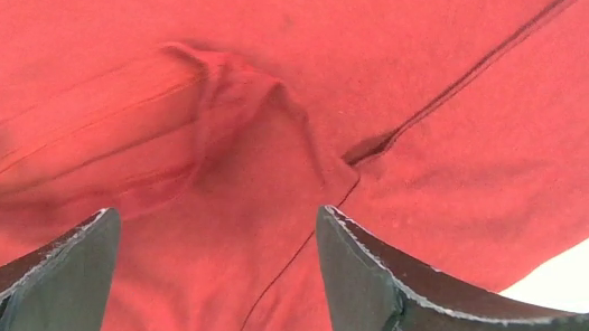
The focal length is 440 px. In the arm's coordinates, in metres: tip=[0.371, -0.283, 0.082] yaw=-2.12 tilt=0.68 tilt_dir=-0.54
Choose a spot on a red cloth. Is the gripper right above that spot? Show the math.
Red cloth: pixel (248, 37)
Going straight down, the gripper lands at: (224, 167)
Gap right in the picture ≈ 0.011 m
Gap up in the picture ≈ 0.064 m
Picture right, in the arm's axes = (cos(yaw), sin(yaw)) = (cos(-2.12), sin(-2.12)) = (-0.522, -0.853)
Picture up, in the arm's axes = (-sin(yaw), cos(yaw)) = (0.853, -0.522)
Move = gap right × picture right + gap up × picture up = 0.011 × (-0.522, -0.853) + 0.064 × (0.853, -0.522) = (0.049, -0.043) m
New position = tip + move = (0.371, -0.283) + (0.049, -0.043) = (0.420, -0.326) m
Distance to move = √(0.049² + (-0.043)²) = 0.065 m
Lined up (within 0.02 m)? 0.065 ≥ 0.02, so no
